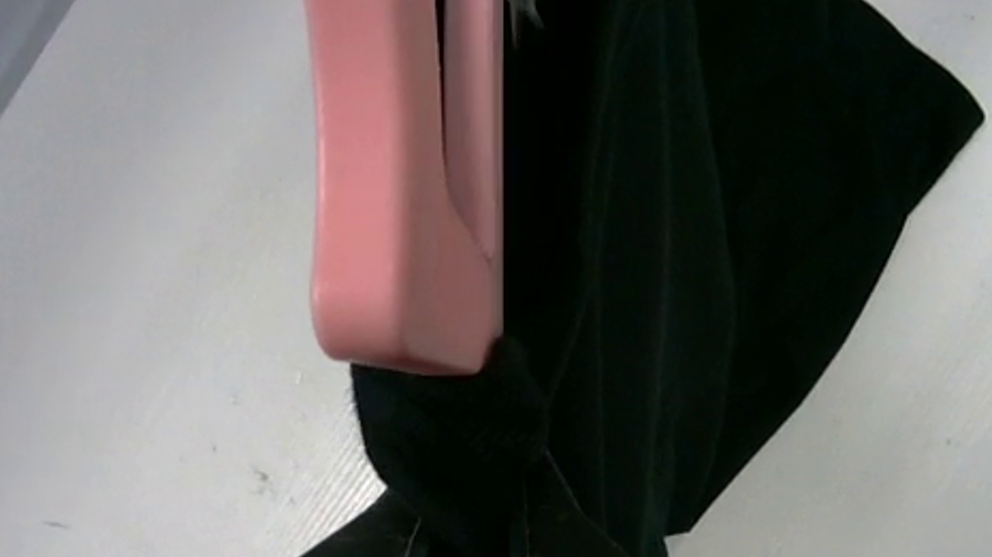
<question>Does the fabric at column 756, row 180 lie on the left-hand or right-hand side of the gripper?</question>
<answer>Right.</answer>
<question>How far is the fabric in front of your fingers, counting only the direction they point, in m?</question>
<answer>0.256 metres.</answer>
